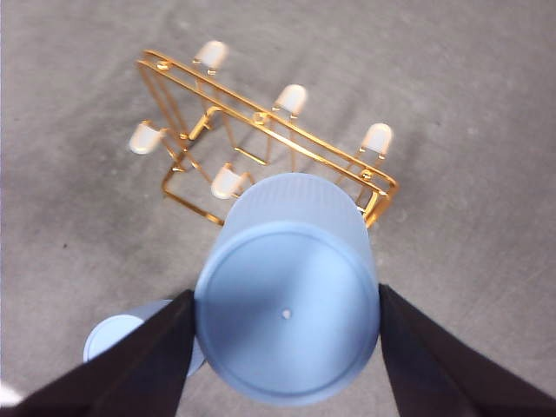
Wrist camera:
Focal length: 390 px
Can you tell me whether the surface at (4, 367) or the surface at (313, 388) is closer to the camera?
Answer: The surface at (313, 388).
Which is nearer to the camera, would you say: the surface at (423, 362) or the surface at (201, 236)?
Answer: The surface at (423, 362).
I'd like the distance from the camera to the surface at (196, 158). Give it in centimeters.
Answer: 47.0cm.
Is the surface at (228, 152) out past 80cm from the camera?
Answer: No.
